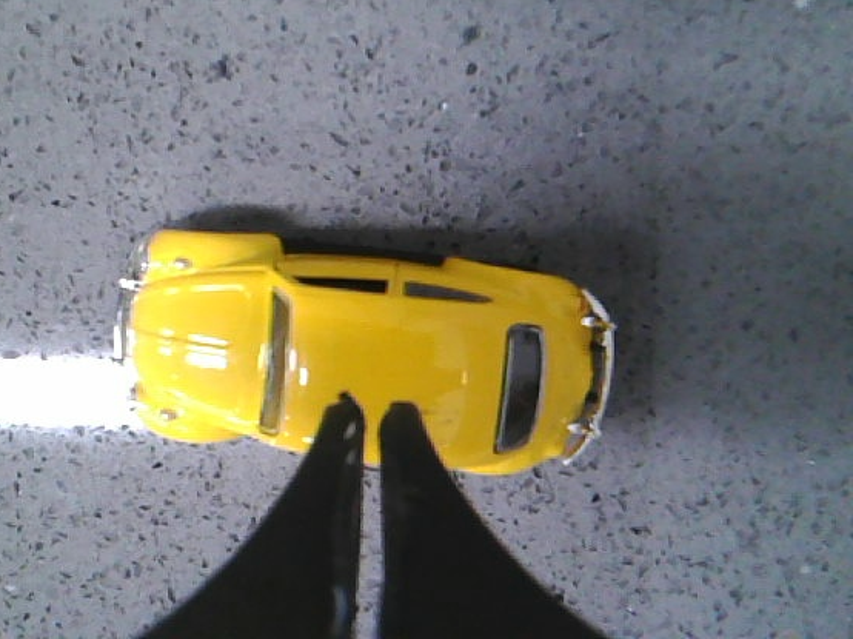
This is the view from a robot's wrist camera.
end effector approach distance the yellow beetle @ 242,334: 2 in.
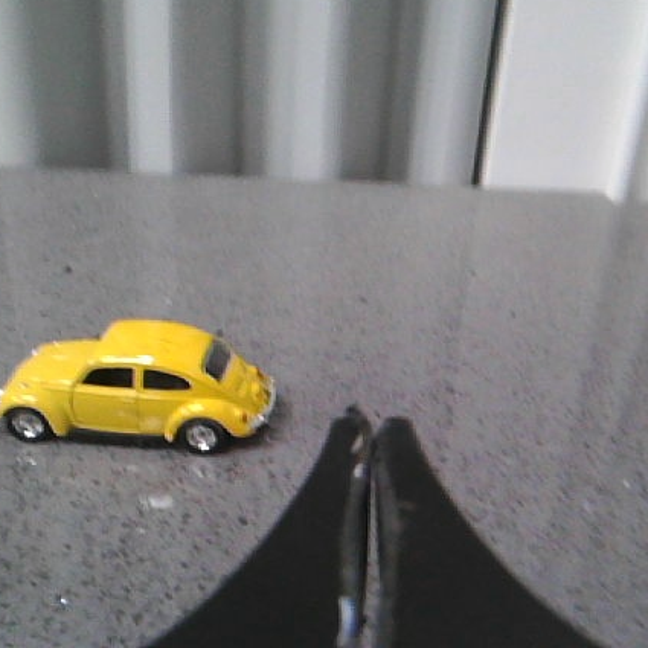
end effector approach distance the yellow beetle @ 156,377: 7 in.
